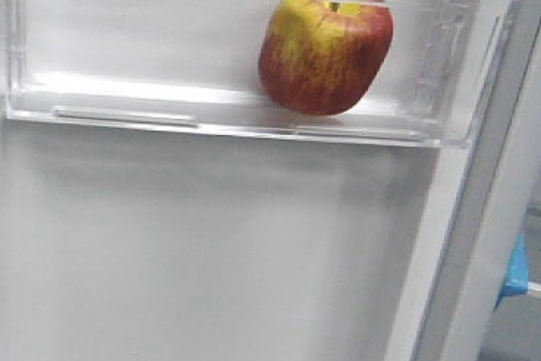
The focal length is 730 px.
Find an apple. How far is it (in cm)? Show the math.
Pixel: (327, 43)
Endpoints: (266, 30), (379, 68)
Apparent span = √((379 - 266)² + (68 - 30)²) = 119 px
Real span ≈ 6.8 cm
Distance = focal length × real span / apparent span = 730 × 6.8 / 119 = 41.7 cm
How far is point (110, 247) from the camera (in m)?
0.50
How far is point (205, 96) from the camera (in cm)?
45.8
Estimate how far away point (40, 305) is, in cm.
51.0
